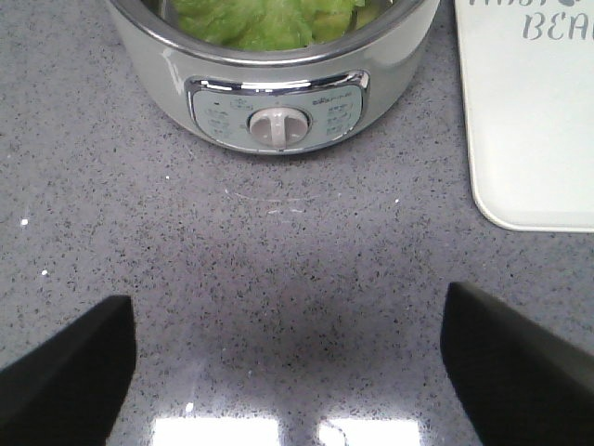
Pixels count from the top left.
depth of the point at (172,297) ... 34 cm
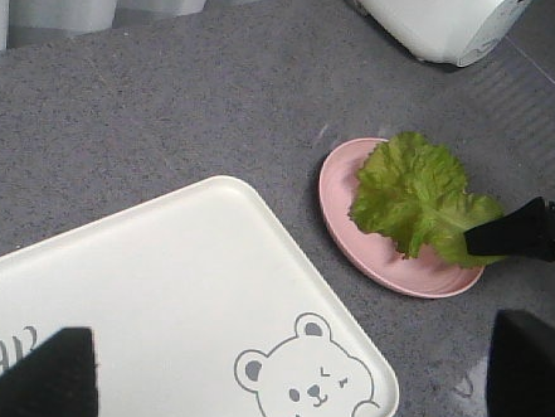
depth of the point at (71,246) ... 50 cm
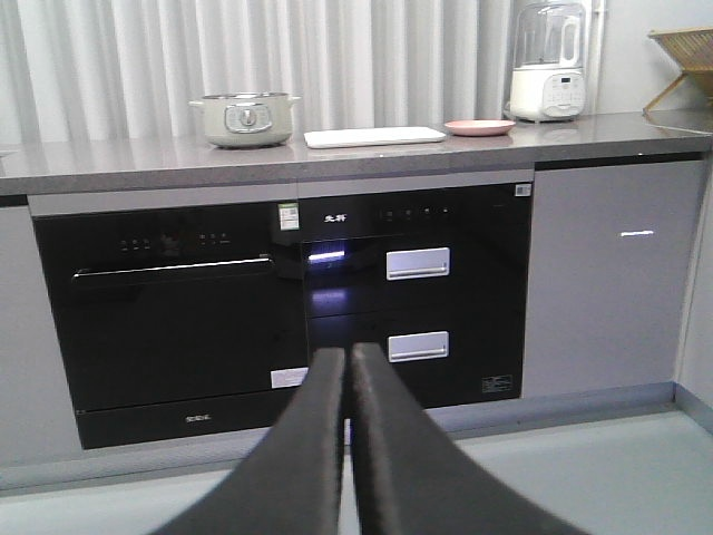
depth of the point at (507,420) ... 158 cm
